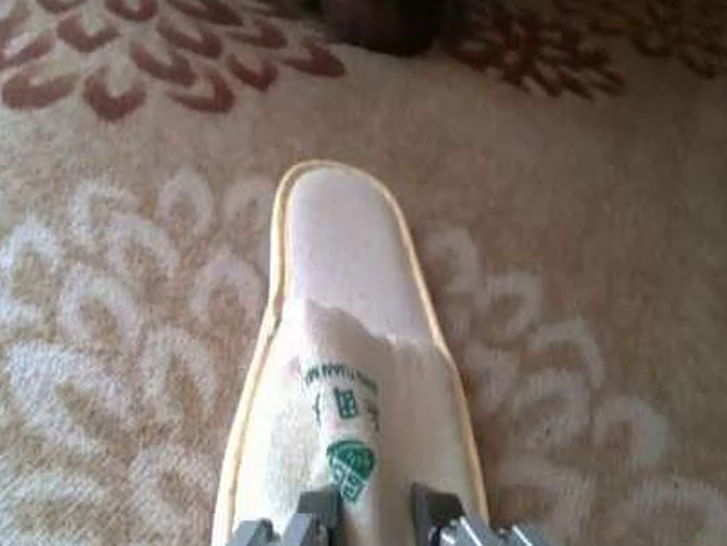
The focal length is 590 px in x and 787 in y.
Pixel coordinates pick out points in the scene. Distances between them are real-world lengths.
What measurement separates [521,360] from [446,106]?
0.807 feet

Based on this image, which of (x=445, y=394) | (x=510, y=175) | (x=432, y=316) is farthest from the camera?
(x=510, y=175)

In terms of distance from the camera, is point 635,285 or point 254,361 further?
point 635,285

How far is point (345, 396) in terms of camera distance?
22.0cm

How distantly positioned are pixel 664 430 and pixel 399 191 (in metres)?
0.202

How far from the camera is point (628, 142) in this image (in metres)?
0.540

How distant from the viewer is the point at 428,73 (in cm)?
56.4

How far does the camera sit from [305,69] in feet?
1.705

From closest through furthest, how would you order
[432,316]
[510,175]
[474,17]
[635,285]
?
[432,316] < [635,285] < [510,175] < [474,17]

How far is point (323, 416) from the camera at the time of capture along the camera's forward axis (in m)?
0.213

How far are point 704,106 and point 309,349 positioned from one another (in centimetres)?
57.8

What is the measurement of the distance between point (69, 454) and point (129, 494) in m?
0.031

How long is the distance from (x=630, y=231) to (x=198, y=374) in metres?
0.321

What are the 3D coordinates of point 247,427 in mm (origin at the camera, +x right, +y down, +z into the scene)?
(-49, 49, 243)

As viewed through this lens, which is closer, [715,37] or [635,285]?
[635,285]

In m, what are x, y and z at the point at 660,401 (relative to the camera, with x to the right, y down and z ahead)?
(0.162, 0.053, 0.322)

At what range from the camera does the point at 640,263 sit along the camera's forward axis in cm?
41.2

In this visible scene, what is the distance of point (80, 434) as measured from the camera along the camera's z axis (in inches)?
9.75

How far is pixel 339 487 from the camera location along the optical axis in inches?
7.73

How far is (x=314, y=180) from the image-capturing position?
0.378m

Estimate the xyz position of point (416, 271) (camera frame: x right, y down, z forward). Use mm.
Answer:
(30, 0, 342)

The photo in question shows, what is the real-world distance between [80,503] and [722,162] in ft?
1.843

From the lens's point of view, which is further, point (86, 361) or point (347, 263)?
point (347, 263)
